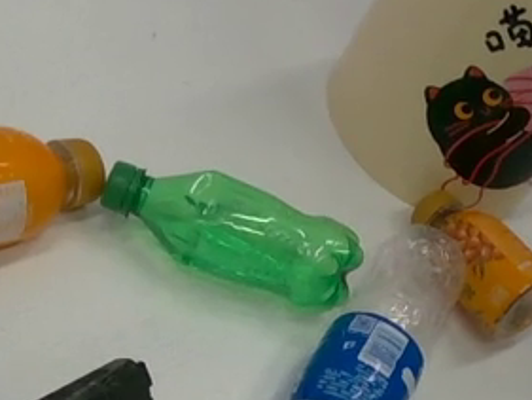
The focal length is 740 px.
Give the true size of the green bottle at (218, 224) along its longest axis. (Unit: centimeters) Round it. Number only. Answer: 15
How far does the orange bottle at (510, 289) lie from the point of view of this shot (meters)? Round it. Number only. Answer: 0.51
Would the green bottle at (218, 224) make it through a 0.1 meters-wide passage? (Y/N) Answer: Y
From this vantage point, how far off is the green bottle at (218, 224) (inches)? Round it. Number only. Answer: 17
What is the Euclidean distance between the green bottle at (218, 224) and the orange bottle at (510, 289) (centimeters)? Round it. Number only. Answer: 20
